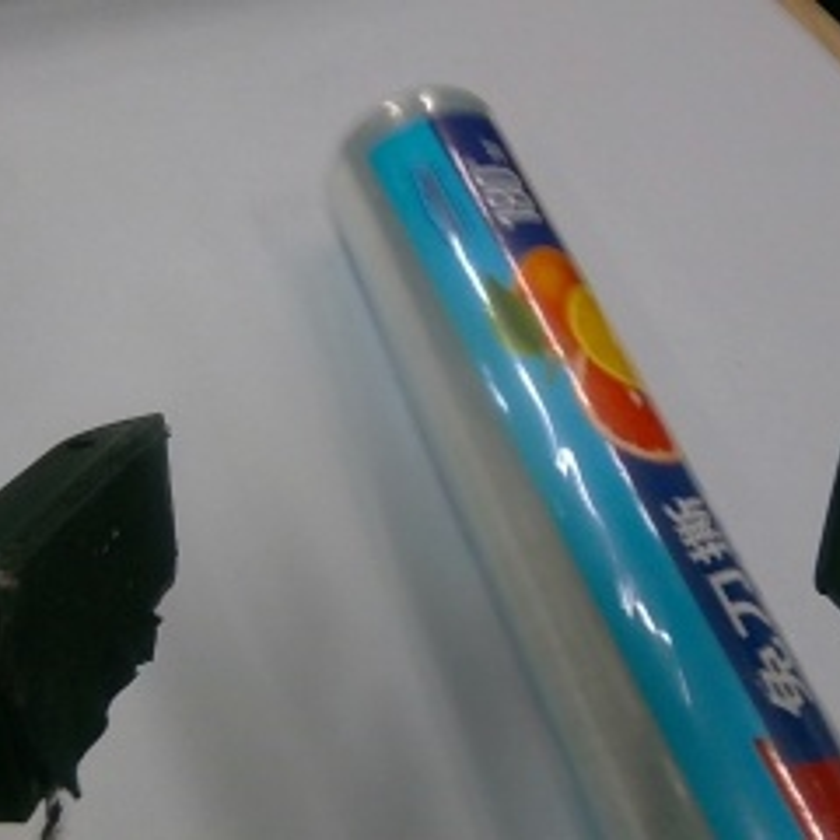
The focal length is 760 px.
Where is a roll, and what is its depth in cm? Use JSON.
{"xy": [554, 474], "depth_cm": 17.3}
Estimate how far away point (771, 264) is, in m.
0.307
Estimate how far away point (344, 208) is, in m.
0.225
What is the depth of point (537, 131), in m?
0.312
